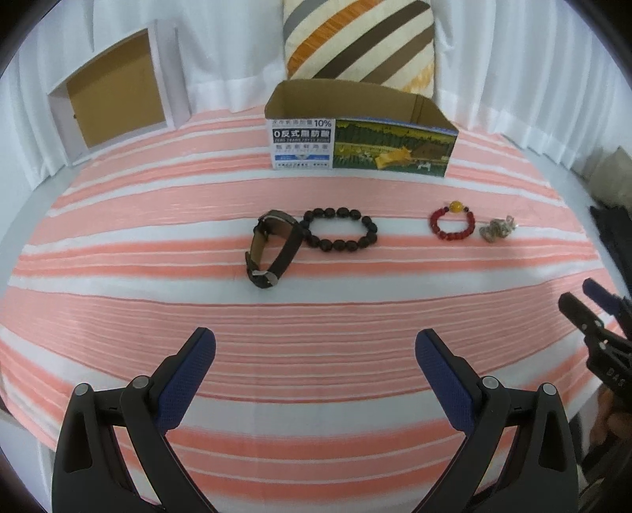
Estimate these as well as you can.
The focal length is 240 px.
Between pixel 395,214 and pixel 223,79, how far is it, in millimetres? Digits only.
528

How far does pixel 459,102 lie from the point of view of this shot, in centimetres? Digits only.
48.5

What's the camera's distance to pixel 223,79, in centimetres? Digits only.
44.0

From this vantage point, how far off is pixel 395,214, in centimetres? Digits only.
27.2

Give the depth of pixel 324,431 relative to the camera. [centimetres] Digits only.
13.7

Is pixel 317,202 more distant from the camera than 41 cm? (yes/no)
no

